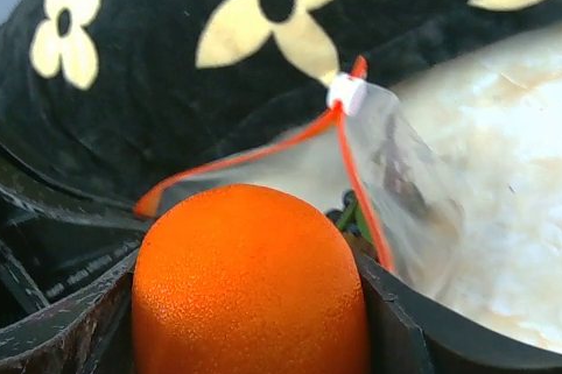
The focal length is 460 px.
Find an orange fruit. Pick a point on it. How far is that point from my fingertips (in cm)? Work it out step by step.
Where the fingertips would meet: at (256, 266), depth ≈ 14.9 cm
Orange fruit: at (251, 337), depth ≈ 9.6 cm
Ahead = object depth − fingertip depth = 9.6 − 14.9 = -5.3 cm
Right of the fingertips ≈ 0.0 cm
Down from the fingertips ≈ 0.8 cm
Straight-line distance = √(ahead² + right² + down²) = √((-5.3)² + 0.0² + 0.8²) = 5.4 cm
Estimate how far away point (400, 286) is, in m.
0.116
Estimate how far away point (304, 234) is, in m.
0.110
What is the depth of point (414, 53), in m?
0.380
